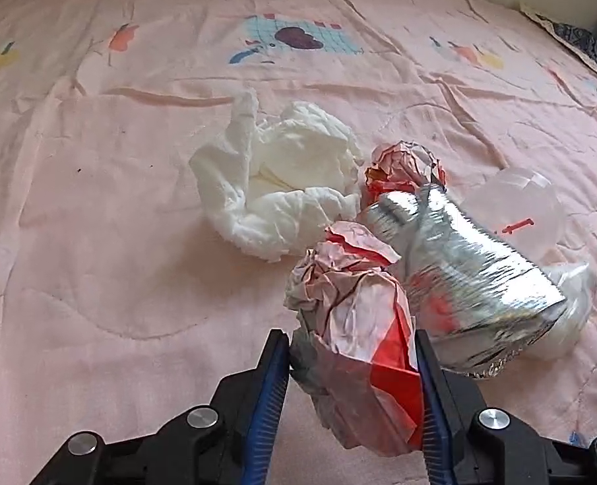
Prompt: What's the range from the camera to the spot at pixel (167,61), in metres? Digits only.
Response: 0.316

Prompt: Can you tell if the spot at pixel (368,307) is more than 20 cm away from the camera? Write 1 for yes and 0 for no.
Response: 0

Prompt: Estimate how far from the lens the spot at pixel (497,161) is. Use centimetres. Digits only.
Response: 28.6

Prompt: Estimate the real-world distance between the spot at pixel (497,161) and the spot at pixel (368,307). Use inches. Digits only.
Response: 9.6

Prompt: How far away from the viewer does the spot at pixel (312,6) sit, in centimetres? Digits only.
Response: 45.8

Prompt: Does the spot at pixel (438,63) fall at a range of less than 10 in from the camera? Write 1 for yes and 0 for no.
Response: 0

